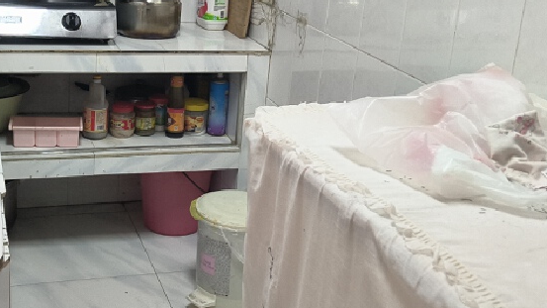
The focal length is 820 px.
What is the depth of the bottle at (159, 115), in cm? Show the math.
Opposite edges: (157, 93), (164, 132)
Actual size: about 13.8 cm
Apparent size = sqrt((164 - 157)^2 + (132 - 93)^2) = 40 px
Distance = focal length * actual size / apparent size = 820 * 13.8 / 40 = 282.9 cm
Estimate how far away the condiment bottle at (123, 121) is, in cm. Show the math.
Opposite edges: (121, 100), (121, 138)
Actual size: about 13.0 cm
Apparent size = 138 - 100 = 38 px
Distance = focal length * actual size / apparent size = 820 * 13.0 / 38 = 280.5 cm
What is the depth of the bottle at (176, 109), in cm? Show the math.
Opposite edges: (177, 74), (174, 137)
Actual size: about 21.3 cm
Apparent size = sqrt((177 - 174)^2 + (137 - 74)^2) = 63 px
Distance = focal length * actual size / apparent size = 820 * 21.3 / 63 = 277.2 cm
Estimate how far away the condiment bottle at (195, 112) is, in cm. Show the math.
Opposite edges: (196, 97), (196, 133)
Actual size: about 12.5 cm
Apparent size = 133 - 97 = 36 px
Distance = focal length * actual size / apparent size = 820 * 12.5 / 36 = 284.7 cm
